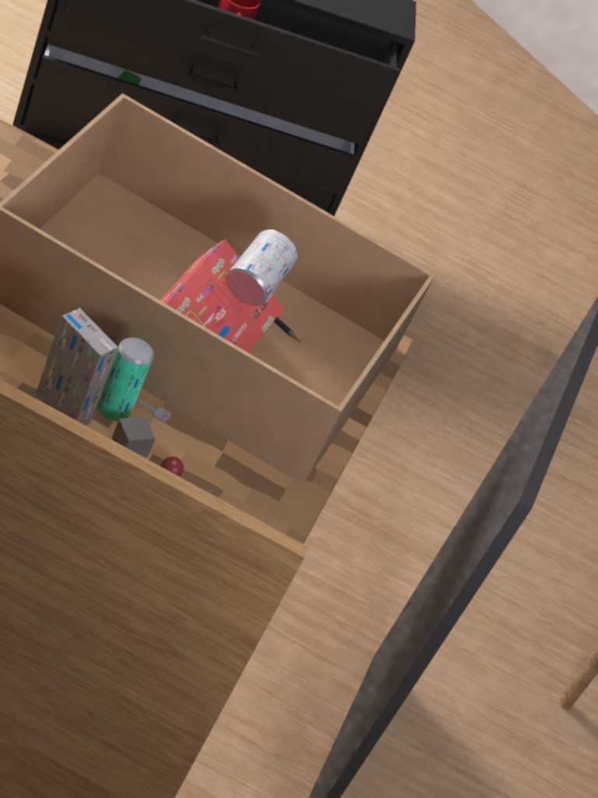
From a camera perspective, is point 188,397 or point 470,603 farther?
point 470,603

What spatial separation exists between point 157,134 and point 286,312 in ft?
1.199

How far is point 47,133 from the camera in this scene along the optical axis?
405.7cm

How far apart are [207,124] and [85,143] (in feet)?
3.586

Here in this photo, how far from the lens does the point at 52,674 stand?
2.471 meters

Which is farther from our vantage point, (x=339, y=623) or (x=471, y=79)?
(x=471, y=79)

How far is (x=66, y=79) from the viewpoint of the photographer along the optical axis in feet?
12.715

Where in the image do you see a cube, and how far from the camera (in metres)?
(135, 435), 2.597 metres

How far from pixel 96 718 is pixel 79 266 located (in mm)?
664

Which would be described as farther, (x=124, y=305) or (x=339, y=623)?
(x=339, y=623)

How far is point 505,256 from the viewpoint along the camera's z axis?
4.590 metres

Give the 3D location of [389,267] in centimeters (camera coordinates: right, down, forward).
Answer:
(14.9, -21.5, 290.2)

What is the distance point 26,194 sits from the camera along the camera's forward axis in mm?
2728

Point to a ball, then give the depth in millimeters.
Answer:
(173, 465), 2597 millimeters

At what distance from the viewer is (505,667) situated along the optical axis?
3631 mm

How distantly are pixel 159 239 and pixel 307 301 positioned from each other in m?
0.269

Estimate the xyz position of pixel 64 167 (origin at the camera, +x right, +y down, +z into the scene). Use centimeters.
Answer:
(-37.6, -36.9, 283.5)

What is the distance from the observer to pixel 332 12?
3805 mm

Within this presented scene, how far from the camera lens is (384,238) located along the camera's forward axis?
447.3 centimetres
